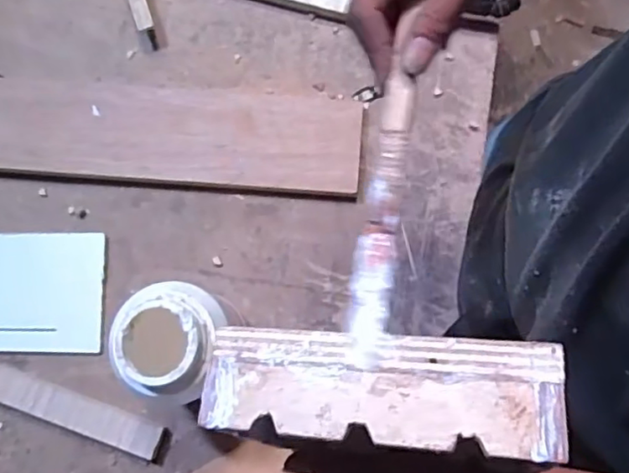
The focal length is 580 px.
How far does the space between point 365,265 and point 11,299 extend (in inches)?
18.54

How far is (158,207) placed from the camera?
24.68 inches

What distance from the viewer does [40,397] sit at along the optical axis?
0.569 meters

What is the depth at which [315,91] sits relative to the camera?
0.636 metres

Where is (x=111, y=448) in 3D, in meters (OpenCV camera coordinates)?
(-0.198, 0.206, 0.574)

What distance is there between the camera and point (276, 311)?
0.597 metres

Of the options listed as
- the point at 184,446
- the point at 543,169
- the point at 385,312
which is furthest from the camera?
the point at 184,446

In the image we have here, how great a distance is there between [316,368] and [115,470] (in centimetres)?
39.6

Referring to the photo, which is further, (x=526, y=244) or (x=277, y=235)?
(x=277, y=235)

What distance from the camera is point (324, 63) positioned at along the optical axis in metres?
0.648

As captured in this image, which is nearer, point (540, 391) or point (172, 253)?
point (540, 391)

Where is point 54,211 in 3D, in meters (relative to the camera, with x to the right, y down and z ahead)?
(-0.279, -0.027, 0.625)

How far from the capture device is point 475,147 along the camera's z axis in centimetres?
63.0

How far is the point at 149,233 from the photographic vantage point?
24.51 inches

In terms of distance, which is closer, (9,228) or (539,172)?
(539,172)

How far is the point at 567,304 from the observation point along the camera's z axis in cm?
31.2

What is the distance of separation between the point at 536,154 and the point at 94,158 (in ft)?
1.464

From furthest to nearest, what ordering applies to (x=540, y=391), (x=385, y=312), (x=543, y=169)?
(x=543, y=169), (x=385, y=312), (x=540, y=391)

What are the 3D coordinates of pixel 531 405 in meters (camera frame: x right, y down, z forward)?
(0.090, 0.070, 0.246)

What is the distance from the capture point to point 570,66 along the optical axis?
4.827 ft

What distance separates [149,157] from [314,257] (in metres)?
0.203

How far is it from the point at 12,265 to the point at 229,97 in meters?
0.290

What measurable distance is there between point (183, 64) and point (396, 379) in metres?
0.504
